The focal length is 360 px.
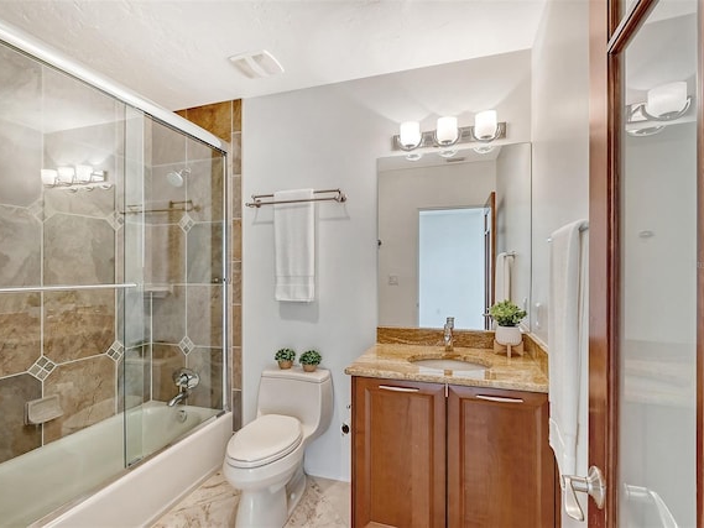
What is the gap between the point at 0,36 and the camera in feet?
4.15

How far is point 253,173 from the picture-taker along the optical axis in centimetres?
242

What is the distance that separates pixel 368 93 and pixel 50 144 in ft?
5.66

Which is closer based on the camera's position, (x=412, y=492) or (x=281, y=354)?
(x=412, y=492)

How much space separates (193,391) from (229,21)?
83.6 inches

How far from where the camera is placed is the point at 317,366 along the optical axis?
2236mm

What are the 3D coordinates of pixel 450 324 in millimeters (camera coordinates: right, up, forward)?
(549, -338, 2022)

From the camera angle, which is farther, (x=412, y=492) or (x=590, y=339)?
(x=412, y=492)

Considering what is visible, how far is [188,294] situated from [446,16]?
2.12 m

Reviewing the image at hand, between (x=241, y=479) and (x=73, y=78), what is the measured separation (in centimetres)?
195

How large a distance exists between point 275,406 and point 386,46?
2.13 metres

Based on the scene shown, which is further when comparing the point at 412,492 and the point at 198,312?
the point at 198,312

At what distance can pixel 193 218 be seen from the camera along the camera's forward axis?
2.33 m

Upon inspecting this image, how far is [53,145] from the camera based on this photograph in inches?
69.0

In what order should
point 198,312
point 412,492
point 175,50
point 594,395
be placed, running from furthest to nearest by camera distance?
point 198,312 → point 175,50 → point 412,492 → point 594,395

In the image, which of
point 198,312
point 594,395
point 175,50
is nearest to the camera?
point 594,395

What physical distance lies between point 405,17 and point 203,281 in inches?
75.0

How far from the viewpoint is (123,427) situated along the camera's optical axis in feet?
6.25

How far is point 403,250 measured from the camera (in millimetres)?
2146

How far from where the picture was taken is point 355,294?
2.21 meters

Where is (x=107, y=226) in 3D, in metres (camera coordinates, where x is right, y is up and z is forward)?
(-1.41, 0.21, 2.02)

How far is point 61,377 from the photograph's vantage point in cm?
190

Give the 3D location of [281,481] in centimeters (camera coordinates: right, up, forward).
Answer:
(-34, -105, 173)
